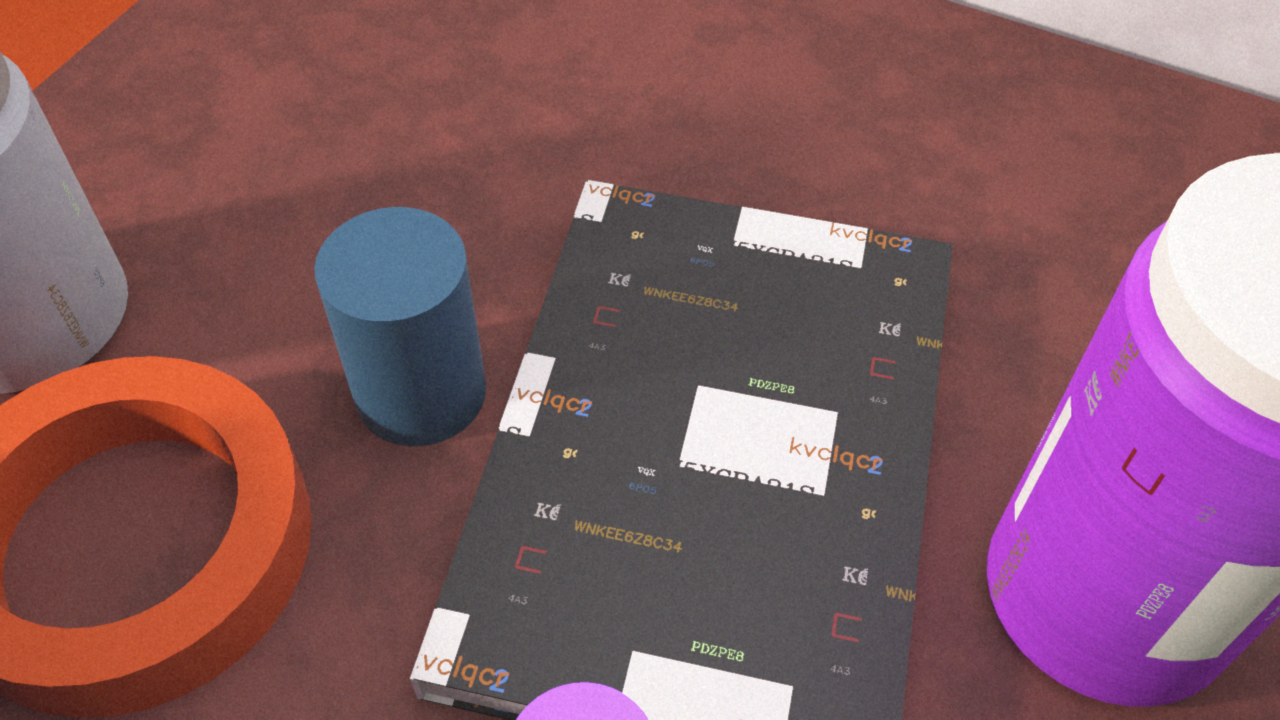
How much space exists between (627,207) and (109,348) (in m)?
0.19

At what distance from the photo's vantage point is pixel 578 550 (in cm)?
36.3

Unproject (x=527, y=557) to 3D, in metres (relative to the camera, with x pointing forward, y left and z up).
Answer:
(0.362, 0.033, -0.058)

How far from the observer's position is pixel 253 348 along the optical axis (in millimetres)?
426

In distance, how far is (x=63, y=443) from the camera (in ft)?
1.27

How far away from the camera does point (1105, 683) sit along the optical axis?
340 millimetres

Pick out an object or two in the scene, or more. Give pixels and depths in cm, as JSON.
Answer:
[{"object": "cylinder", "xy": [404, 323], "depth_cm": 35.2}]

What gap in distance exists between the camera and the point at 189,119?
1.614 ft

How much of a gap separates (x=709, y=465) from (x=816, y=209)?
0.432 ft

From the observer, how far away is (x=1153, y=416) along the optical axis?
264mm

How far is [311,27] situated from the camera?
20.69 inches

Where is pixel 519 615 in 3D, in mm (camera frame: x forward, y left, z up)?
(351, 34, -72)

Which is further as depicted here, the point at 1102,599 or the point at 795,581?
the point at 795,581

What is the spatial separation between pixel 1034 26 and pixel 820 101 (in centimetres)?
11.7

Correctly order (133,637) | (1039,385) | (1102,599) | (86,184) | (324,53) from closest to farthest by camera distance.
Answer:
(1102,599) → (133,637) → (1039,385) → (86,184) → (324,53)

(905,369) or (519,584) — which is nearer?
(519,584)

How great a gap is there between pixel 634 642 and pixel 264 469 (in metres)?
0.12

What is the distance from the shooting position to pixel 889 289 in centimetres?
42.3
